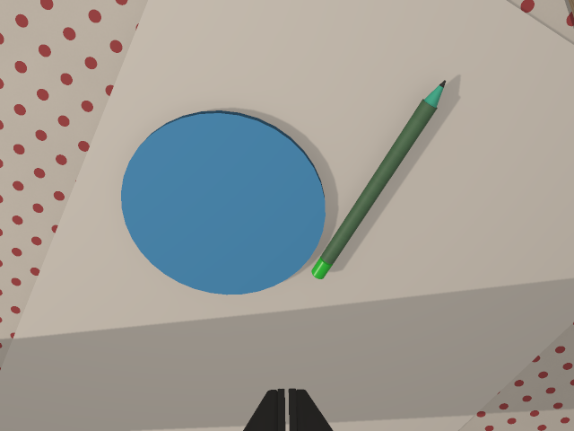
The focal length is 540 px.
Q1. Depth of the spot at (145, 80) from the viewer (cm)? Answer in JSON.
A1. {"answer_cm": 24.8}

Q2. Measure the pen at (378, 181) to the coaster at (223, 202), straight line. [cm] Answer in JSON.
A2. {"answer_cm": 7.8}

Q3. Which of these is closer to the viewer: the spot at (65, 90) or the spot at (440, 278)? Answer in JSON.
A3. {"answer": "spot at (65, 90)"}

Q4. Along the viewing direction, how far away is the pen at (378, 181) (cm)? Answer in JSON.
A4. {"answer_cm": 26.0}

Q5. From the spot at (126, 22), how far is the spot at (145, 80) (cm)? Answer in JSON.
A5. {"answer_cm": 2.6}

